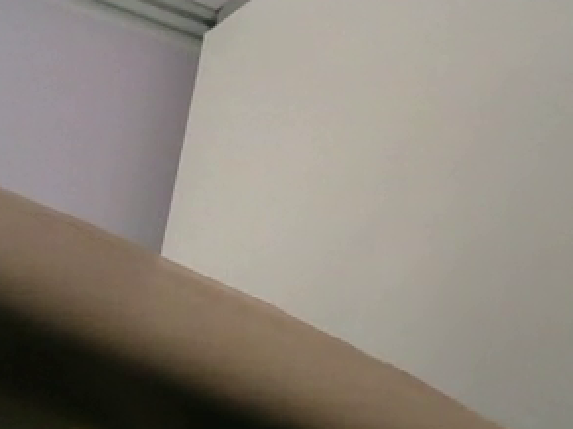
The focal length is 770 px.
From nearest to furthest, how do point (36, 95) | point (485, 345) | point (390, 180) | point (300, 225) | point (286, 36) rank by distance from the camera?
point (485, 345), point (390, 180), point (300, 225), point (286, 36), point (36, 95)

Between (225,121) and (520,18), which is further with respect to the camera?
(225,121)

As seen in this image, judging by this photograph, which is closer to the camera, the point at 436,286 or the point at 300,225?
the point at 436,286

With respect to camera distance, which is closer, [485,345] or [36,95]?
[485,345]

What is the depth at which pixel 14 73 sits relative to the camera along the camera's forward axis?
0.71 meters

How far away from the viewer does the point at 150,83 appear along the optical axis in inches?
30.52

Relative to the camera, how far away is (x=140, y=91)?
0.77 metres

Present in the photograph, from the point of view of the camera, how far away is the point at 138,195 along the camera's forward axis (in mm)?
759

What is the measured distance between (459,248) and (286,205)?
0.19m

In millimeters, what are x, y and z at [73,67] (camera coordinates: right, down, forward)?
(-202, -140, 738)

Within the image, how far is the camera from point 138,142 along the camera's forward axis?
2.506ft

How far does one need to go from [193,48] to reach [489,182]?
506mm

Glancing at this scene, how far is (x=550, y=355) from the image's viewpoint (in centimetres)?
30.3

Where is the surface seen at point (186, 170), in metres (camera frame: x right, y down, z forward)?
(-0.096, -0.043, 0.743)

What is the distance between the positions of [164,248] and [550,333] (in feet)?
1.61

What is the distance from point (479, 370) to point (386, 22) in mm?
237

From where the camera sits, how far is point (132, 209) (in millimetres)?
754

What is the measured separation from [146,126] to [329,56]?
0.29 metres

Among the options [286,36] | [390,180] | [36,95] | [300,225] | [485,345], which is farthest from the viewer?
[36,95]

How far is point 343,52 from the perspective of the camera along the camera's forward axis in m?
0.52

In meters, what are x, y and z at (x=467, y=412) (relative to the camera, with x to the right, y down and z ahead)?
(0.078, 0.084, 0.328)

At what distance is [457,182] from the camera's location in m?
0.38

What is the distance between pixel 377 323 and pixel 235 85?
33.2cm
